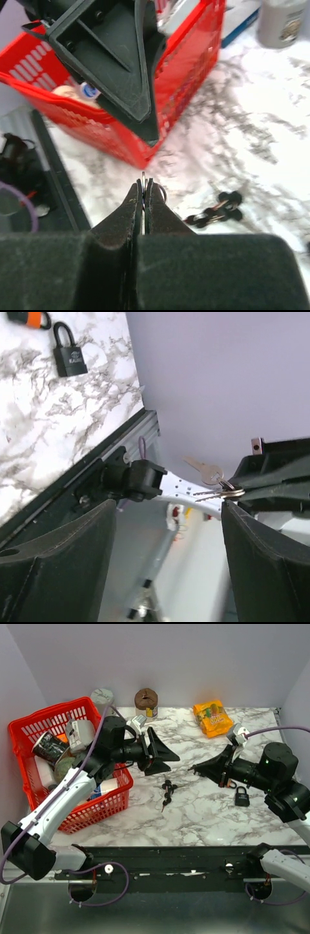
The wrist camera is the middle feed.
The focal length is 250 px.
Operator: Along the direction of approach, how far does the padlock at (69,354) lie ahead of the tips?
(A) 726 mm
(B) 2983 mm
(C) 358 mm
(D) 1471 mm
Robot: (C) 358 mm
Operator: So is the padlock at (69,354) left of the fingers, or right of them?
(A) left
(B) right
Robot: (A) left
